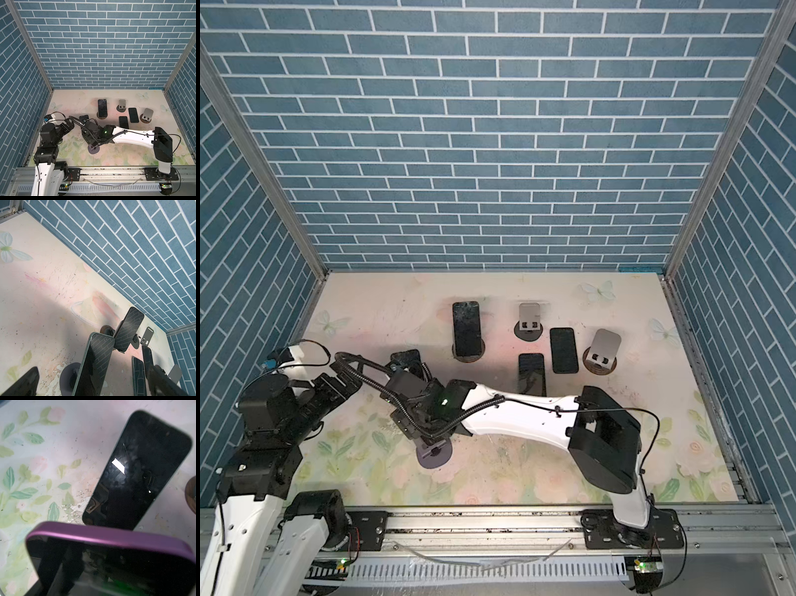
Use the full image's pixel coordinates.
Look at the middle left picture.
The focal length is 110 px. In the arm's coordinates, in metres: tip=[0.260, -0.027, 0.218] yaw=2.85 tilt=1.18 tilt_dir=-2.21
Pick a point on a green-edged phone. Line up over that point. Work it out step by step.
Green-edged phone: pixel (95, 361)
Going straight down, the gripper lands at: (26, 381)
Error right in the picture ≈ 0.098 m
Error up in the picture ≈ 0.031 m
Picture right, in the arm's axes = (cos(yaw), sin(yaw)) = (cos(2.85), sin(2.85)) = (-0.958, 0.287)
Picture up, in the arm's axes = (-sin(yaw), cos(yaw)) = (-0.287, -0.958)
Move = error right * picture right + error up * picture up = 0.098 * (-0.958, 0.287) + 0.031 * (-0.287, -0.958) = (-0.103, -0.002) m
New position = tip + move = (0.260, -0.027) + (-0.103, -0.002) = (0.157, -0.029) m
Length of the move = sqrt((-0.103)^2 + (-0.002)^2) = 0.103 m
Lined up before the move (within 0.02 m)? 0.103 >= 0.02, so no
